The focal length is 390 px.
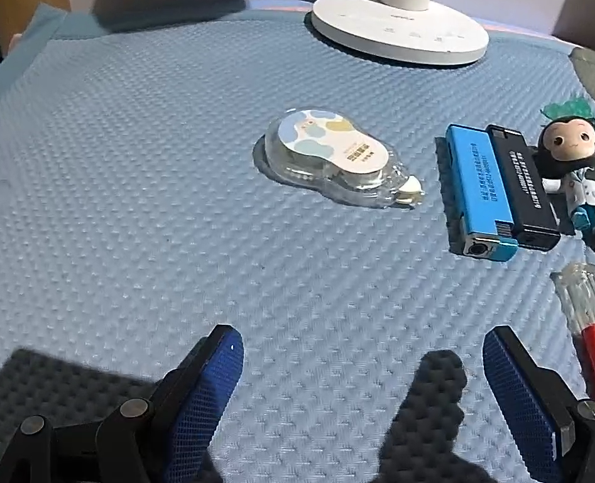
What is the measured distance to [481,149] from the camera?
17.7 centimetres

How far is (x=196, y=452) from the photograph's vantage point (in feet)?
0.279

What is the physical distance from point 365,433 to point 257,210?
0.100m

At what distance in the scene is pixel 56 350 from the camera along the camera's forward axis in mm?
125

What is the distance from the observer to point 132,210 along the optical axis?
0.166 metres

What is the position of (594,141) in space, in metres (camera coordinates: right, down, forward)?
(0.155, -0.053, 0.156)

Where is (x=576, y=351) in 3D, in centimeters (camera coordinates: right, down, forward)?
(11.1, 4.7, 12.2)

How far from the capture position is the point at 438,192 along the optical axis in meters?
0.175

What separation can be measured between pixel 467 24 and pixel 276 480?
0.362 meters

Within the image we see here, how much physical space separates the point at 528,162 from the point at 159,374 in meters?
0.198

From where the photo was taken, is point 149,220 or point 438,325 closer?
point 438,325

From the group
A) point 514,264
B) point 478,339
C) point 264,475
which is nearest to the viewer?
point 264,475

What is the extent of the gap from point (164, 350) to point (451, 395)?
3.96 inches

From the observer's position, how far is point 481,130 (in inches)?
7.45

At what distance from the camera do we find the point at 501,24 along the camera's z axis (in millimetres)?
362

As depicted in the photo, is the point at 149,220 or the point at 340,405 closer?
the point at 340,405

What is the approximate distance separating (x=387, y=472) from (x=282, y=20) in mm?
327

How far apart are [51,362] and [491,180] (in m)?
0.206

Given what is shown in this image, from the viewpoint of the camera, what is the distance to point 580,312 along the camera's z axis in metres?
0.130

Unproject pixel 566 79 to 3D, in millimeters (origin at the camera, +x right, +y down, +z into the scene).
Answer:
(240, -150, 267)

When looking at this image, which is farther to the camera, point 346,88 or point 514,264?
point 346,88

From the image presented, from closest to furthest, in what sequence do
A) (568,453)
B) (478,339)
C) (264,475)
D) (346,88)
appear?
(568,453) < (264,475) < (478,339) < (346,88)

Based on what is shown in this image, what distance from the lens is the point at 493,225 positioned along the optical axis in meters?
0.147
